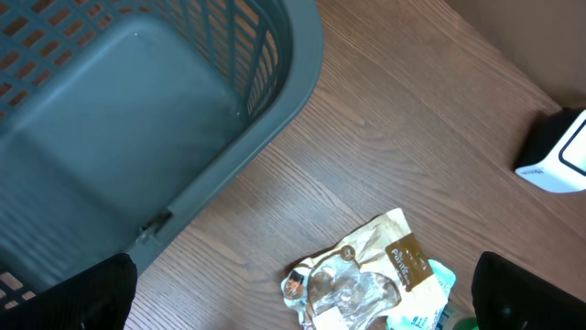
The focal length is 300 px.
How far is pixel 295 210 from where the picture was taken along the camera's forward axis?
456mm

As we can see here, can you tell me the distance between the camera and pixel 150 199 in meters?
0.422

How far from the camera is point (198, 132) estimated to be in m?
0.435

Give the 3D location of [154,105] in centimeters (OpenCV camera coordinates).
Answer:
(-20.5, -8.8, 42.9)

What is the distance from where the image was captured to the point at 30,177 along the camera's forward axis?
40.3cm

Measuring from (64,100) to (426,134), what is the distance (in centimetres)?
54.8

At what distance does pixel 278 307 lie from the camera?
1.463ft

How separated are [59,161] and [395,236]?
50.1 cm

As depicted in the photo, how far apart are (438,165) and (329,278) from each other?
255 millimetres

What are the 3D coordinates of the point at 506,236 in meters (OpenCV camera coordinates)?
(0.359, 0.120, 0.500)

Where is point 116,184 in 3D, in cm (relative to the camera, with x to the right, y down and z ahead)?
(-25.2, 2.6, 41.8)

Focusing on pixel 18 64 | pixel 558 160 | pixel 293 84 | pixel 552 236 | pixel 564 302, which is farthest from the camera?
pixel 552 236

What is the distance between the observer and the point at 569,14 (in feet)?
1.350

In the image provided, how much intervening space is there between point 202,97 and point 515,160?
20.83 inches

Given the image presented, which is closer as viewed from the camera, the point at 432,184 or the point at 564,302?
the point at 564,302

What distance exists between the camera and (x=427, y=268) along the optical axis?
1.509ft

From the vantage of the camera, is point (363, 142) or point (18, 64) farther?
point (363, 142)

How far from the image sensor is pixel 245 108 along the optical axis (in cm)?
43.4

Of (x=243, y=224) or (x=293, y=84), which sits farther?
(x=243, y=224)

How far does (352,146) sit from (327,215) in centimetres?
11.7

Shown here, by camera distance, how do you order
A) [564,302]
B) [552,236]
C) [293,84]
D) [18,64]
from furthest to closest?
1. [552,236]
2. [18,64]
3. [293,84]
4. [564,302]

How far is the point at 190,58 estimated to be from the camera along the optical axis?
438 mm

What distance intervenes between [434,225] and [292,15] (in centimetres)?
42.4
